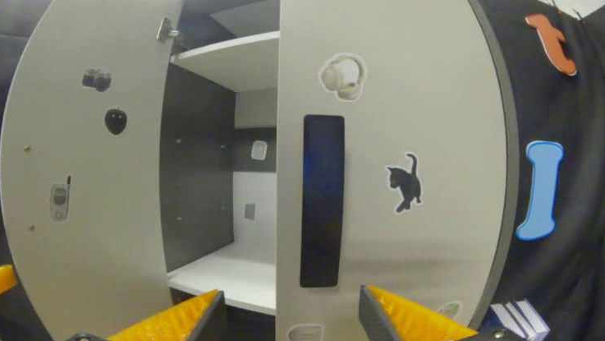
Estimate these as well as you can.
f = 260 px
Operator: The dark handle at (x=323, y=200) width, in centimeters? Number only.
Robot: 3.7
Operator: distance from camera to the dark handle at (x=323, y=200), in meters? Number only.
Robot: 0.232
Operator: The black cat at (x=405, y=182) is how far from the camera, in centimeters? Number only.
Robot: 23.0
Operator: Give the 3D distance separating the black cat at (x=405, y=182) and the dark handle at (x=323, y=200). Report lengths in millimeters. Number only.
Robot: 81
